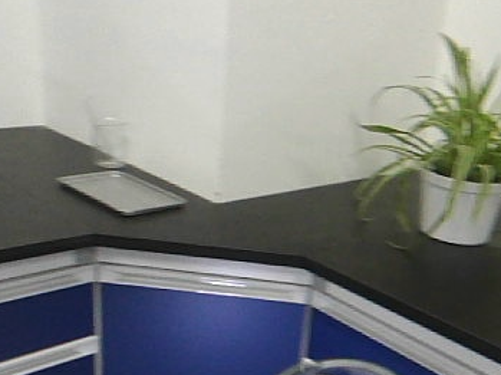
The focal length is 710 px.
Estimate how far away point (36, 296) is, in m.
1.204
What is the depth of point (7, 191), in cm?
134.1
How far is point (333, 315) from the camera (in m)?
1.260
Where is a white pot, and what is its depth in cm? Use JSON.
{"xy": [468, 224], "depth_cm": 135.9}
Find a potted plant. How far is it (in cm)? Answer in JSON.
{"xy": [478, 150], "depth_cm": 125.2}
